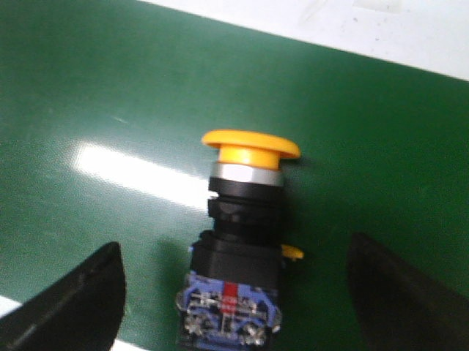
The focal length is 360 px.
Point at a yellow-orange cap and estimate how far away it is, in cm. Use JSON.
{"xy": [254, 149], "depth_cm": 12.6}
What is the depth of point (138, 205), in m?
0.161
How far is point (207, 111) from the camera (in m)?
0.164
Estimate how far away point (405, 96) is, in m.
0.159
